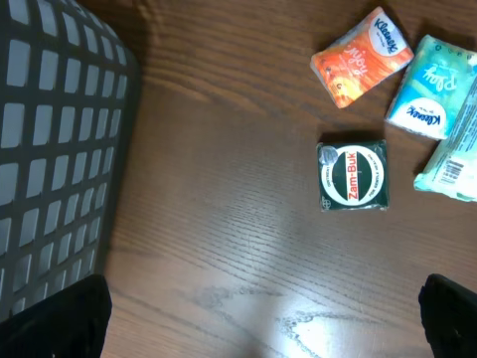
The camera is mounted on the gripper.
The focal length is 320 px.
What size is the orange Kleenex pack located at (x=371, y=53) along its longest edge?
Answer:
75 mm
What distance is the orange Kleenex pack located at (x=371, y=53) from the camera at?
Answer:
268 mm
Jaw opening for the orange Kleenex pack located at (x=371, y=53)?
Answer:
49 mm
